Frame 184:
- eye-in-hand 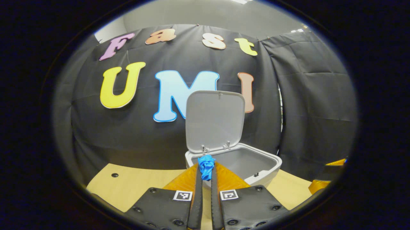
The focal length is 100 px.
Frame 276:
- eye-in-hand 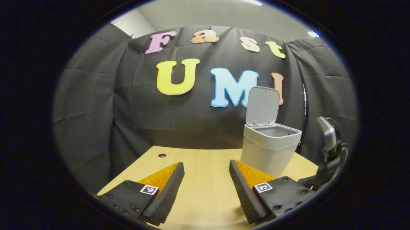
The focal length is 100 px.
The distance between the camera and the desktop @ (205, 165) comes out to 22.3 inches.
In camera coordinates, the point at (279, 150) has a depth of 10.1 inches.
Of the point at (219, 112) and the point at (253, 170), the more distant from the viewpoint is the point at (219, 112).
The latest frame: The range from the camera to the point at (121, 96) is 28.5 inches.
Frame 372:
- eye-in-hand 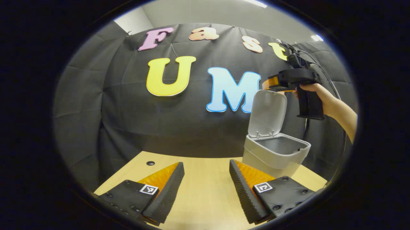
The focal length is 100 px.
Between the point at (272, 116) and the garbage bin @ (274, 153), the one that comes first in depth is the garbage bin @ (274, 153).
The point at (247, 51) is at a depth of 24.0 inches.
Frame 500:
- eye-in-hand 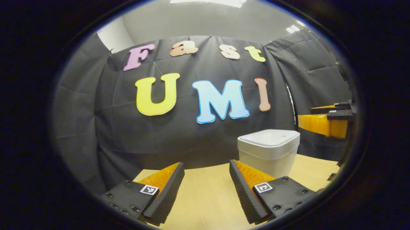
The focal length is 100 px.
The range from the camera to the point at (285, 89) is 34.7 inches.
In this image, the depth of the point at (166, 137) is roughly 25.9 inches.
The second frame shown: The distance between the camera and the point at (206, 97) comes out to 29.2 inches.
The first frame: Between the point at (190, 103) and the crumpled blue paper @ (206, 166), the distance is 8.5 inches.
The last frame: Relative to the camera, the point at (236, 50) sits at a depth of 31.2 inches.
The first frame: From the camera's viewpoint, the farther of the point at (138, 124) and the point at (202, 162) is the point at (138, 124).
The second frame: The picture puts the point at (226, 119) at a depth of 30.1 inches.
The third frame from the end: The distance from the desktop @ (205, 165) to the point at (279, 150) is 17.5 inches.
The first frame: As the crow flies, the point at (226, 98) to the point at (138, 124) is 19.6 inches.
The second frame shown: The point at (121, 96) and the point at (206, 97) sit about 32.1 inches from each other.
